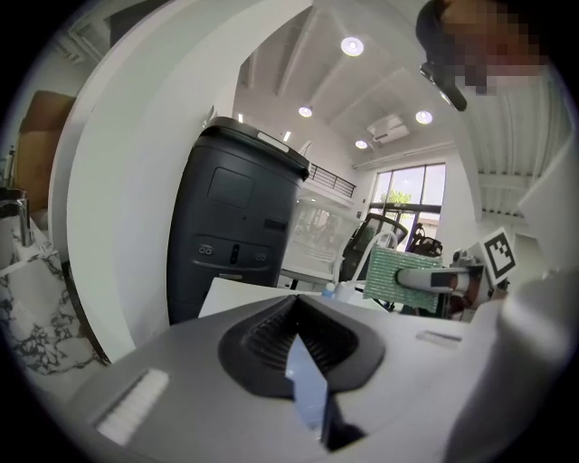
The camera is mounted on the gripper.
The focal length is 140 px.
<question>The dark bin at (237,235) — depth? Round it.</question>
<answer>Approx. 52 centimetres.</answer>
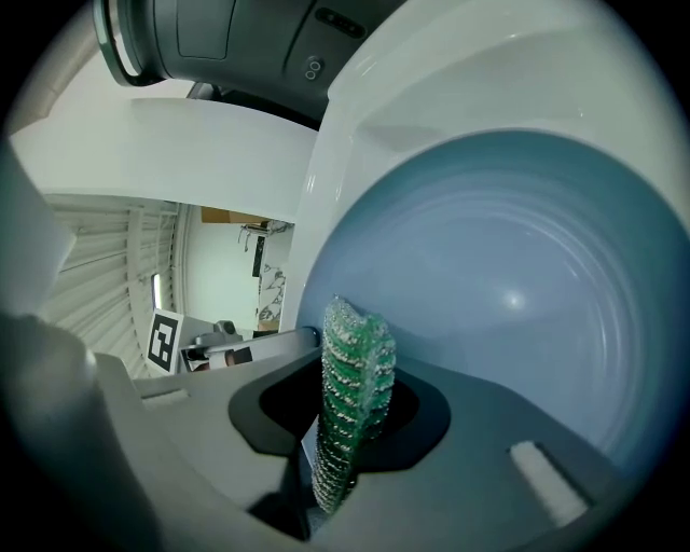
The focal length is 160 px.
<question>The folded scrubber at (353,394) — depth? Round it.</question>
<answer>Approx. 7 centimetres.</answer>
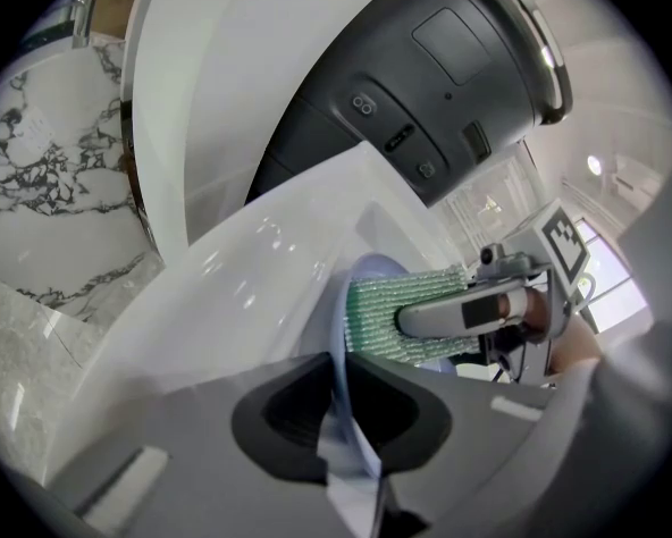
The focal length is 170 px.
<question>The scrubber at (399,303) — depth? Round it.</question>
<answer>Approx. 13 centimetres.</answer>
